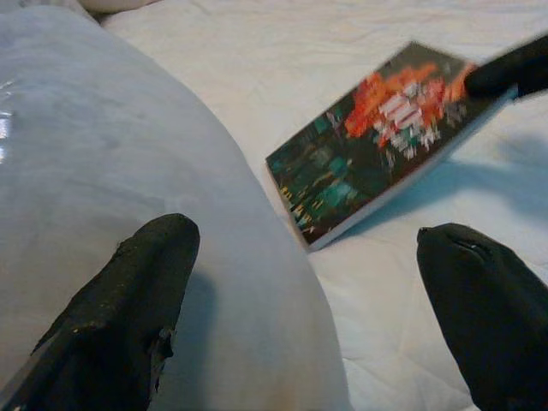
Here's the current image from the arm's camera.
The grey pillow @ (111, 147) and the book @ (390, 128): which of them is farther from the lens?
the book
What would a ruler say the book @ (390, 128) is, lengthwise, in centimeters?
about 20.6 centimeters
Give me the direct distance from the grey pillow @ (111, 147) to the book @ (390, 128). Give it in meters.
about 0.244 meters
